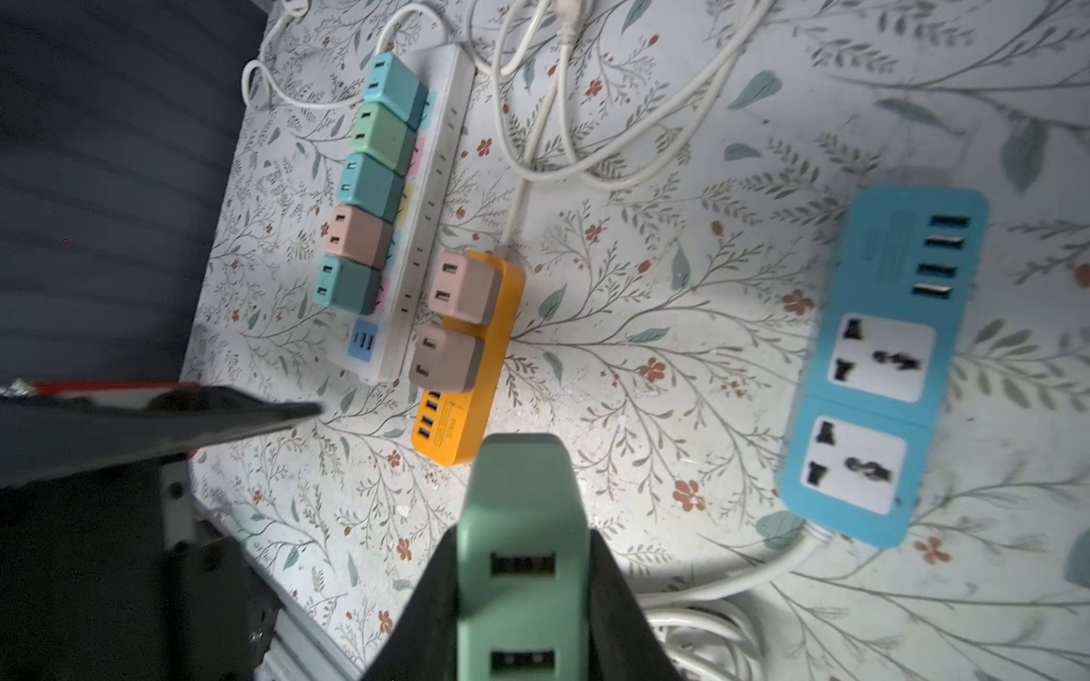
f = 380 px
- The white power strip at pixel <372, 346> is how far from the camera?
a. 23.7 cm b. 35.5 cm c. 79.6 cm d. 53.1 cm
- b
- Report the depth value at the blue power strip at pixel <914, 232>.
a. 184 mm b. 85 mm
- a
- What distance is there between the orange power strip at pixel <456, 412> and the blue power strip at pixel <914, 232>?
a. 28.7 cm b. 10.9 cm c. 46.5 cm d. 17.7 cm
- a
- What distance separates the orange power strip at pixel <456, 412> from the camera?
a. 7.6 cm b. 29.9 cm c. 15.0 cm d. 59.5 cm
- b
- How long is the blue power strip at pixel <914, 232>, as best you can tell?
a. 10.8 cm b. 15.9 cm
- b
